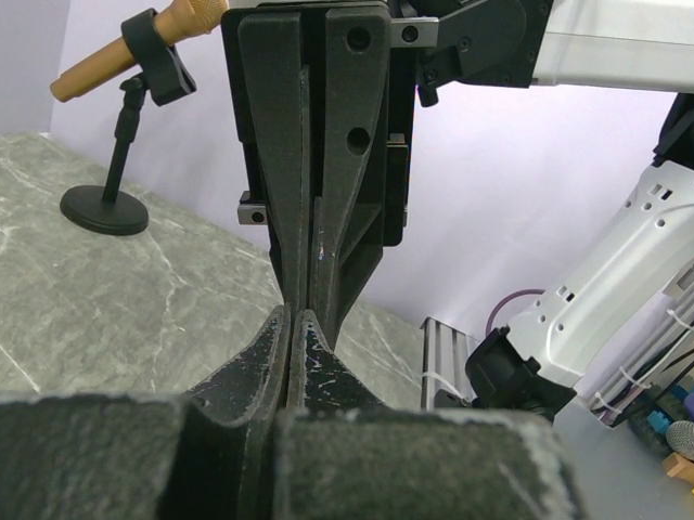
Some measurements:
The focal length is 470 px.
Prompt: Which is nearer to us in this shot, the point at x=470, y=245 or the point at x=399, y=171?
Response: The point at x=399, y=171

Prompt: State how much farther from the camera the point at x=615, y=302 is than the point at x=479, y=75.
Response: 13.3cm

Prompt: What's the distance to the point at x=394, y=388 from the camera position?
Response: 56.8cm

